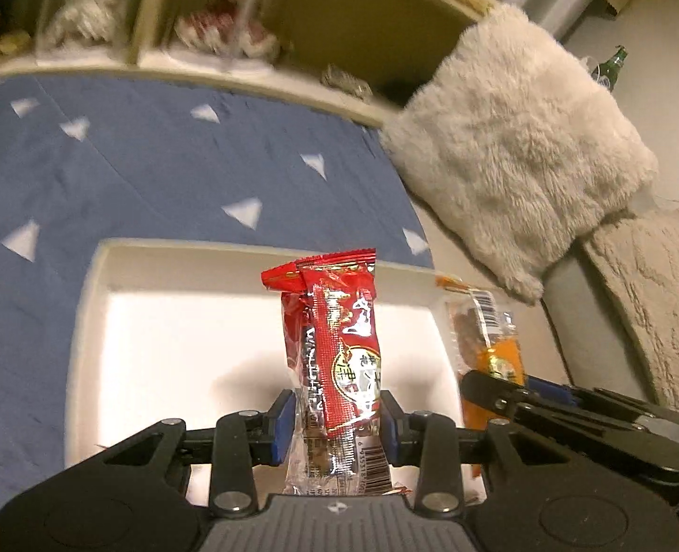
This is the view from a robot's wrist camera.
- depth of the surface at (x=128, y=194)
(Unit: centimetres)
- Depth: 27.5 centimetres.
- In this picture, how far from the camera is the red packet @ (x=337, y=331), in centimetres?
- 13.9 centimetres or so.
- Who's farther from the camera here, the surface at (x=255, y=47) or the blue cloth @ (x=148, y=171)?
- Probably the surface at (x=255, y=47).
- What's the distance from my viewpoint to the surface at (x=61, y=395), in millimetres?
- Close to 167 millimetres.
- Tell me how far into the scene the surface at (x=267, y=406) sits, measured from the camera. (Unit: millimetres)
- Approximately 229 millimetres.
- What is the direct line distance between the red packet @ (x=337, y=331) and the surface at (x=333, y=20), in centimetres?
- Around 74.1 centimetres.
